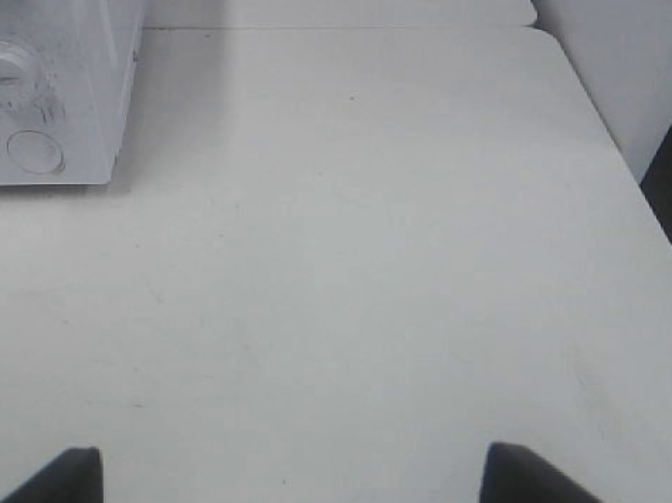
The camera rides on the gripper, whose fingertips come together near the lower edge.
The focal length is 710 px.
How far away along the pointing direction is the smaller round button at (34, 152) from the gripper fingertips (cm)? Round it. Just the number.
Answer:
39
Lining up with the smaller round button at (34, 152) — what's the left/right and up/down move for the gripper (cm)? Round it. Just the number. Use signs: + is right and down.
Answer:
(-17, 0)
